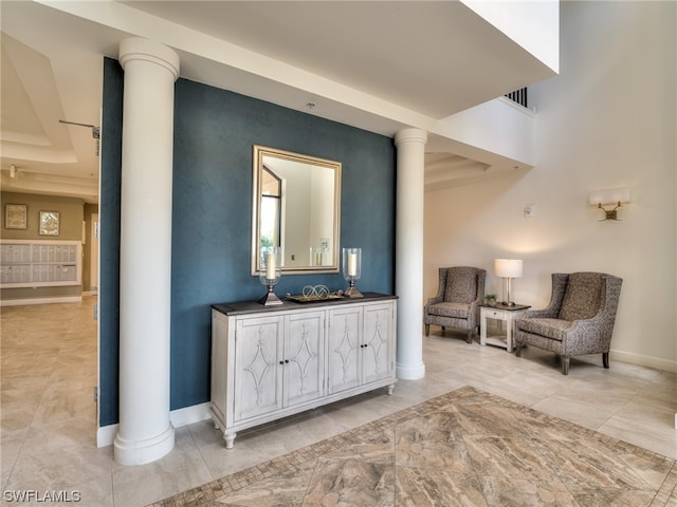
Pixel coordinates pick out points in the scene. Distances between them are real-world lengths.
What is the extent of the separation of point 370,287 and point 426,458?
5.62ft

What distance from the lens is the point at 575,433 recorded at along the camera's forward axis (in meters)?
2.33

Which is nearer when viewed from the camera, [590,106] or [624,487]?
[624,487]

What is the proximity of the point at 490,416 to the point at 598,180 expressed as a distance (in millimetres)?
3405

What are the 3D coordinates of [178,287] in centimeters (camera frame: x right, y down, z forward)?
(-112, 24, 238)

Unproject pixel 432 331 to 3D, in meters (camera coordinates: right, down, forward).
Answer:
(1.51, 1.25, 5.48)

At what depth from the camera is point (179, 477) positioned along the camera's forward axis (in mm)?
1841

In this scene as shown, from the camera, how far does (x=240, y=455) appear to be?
2.05 m

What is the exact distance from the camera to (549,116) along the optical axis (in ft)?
15.2

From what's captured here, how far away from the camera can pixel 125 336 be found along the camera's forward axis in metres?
1.98

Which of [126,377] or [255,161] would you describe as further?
[255,161]

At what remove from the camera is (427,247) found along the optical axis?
6.44 m

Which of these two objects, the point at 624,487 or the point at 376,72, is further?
the point at 376,72

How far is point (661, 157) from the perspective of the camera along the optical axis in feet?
12.1

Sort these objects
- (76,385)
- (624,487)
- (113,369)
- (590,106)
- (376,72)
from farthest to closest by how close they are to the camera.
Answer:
(590,106), (76,385), (376,72), (113,369), (624,487)

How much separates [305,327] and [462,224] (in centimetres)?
423

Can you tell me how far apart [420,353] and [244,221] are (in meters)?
2.16

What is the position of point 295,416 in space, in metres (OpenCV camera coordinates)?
(-0.32, 1.23, 2.56)

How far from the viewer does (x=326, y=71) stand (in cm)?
260

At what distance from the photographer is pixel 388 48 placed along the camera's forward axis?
7.59ft

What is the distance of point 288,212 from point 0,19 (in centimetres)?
195

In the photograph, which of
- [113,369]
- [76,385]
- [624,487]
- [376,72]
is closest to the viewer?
[624,487]

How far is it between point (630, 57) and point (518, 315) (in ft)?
10.7
